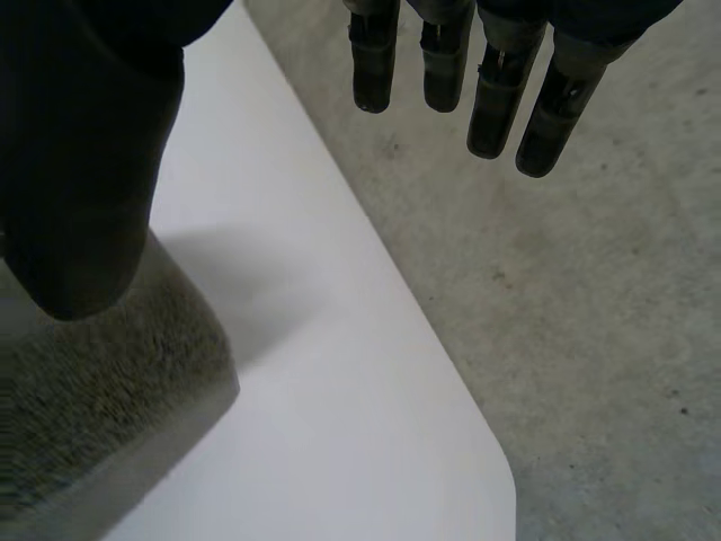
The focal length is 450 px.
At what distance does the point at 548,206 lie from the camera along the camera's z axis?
502 mm

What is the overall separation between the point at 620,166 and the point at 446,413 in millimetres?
320

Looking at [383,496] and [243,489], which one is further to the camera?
[383,496]

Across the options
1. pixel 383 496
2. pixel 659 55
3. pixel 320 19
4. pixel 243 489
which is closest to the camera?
pixel 243 489

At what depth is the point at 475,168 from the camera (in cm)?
52.0

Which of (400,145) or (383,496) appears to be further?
(400,145)

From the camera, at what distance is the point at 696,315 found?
0.47 metres

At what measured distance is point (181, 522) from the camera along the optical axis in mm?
172

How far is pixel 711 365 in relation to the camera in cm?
47.6

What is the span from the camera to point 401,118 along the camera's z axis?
21.22 inches

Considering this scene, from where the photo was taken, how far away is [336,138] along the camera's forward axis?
0.57m

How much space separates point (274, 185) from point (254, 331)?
171 millimetres

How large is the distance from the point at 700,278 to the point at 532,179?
202 mm

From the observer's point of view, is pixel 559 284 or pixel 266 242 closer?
pixel 266 242

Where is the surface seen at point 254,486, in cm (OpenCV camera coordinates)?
(-4.9, 10.4, 20.9)

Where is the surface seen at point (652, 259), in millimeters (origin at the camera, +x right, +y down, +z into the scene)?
(320, -8, 476)

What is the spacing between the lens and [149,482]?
0.17 m

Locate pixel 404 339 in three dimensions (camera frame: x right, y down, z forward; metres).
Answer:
(0.051, 0.077, 0.467)

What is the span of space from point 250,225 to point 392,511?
0.724 ft

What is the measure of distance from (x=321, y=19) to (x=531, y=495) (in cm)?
66.3

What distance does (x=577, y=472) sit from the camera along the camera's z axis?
0.55 meters

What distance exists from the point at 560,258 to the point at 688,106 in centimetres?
19.3

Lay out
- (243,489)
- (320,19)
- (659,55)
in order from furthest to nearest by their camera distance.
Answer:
1. (320,19)
2. (659,55)
3. (243,489)
